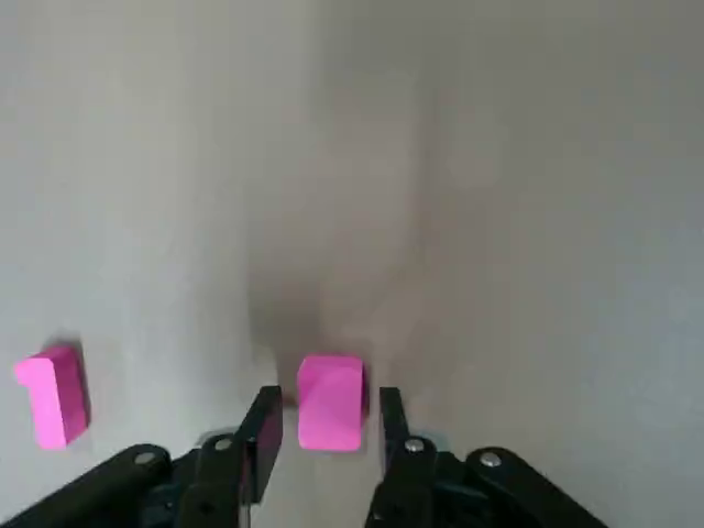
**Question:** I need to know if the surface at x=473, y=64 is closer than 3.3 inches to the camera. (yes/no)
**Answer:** no

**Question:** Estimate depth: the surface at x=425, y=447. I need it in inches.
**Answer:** 4.1 inches

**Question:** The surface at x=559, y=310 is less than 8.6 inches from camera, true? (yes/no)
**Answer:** yes

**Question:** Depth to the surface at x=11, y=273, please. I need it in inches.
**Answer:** 6.5 inches

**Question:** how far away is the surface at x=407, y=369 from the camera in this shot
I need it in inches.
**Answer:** 6.4 inches

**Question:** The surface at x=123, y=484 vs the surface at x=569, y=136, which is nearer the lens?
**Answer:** the surface at x=123, y=484

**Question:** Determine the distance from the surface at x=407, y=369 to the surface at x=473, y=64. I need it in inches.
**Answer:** 4.4 inches

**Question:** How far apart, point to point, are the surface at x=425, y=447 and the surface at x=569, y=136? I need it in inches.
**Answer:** 4.4 inches

